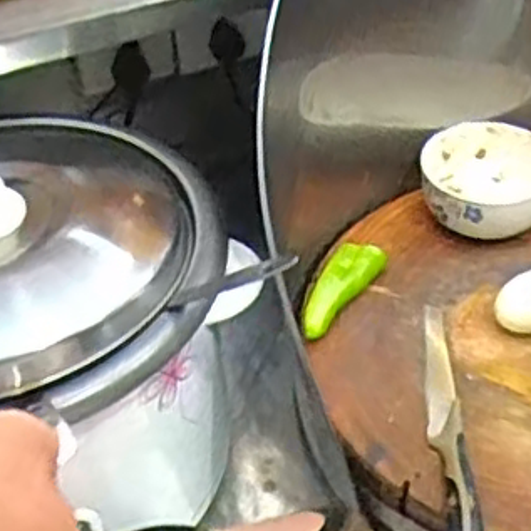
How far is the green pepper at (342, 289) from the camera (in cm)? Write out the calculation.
Opposite edges: (383, 250), (303, 337)
Physical size: about 8.9 cm
Size in pixels = sqrt((383 - 303)^2 + (337 - 250)^2) = 118 px
Focal length: about 940 px
Distance = focal length * physical size / size in pixels = 940 * 8.9 / 118 = 70.9 cm
